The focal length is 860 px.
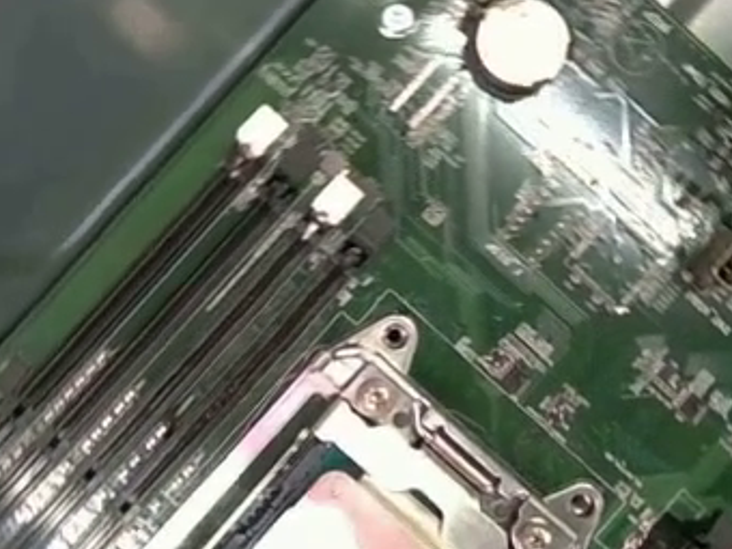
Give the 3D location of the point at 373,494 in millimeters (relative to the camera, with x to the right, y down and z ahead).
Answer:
(1, 47, 183)

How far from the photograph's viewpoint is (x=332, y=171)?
0.185 meters

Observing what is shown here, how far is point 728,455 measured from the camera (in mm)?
196

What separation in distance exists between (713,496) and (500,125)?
0.097 metres

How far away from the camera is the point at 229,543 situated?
0.597ft

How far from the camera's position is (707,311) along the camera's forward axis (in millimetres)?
196

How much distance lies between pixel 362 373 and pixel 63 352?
6.5cm

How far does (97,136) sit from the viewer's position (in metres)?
0.147

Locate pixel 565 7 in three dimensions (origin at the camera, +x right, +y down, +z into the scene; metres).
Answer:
(0.045, -0.061, 0.194)

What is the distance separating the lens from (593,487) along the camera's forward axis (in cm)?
19.2

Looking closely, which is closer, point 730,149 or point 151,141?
point 151,141

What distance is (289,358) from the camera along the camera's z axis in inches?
7.36

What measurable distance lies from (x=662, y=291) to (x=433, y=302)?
52mm

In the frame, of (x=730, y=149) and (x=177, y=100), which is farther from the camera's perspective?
(x=730, y=149)

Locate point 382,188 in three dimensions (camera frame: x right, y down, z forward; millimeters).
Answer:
(3, -19, 191)

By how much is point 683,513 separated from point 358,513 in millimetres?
75

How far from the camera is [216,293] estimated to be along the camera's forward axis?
185 mm

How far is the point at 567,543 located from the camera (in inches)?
7.45

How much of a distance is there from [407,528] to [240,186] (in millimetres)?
82

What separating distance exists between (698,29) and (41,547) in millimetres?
196
